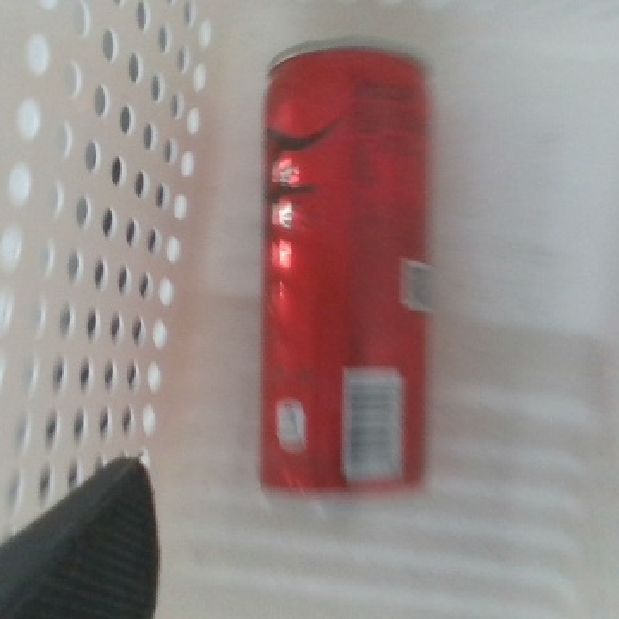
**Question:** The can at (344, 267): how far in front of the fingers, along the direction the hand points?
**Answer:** 0.123 metres ahead.

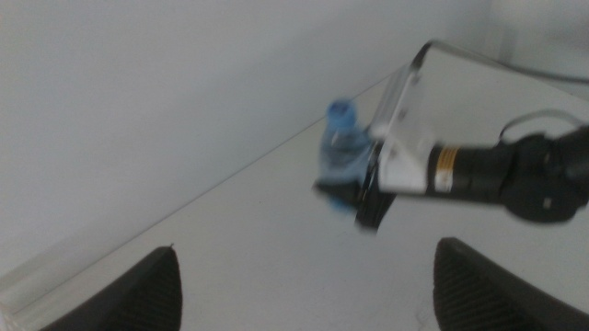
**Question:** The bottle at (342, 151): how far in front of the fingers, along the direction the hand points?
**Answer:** 0.293 metres ahead.

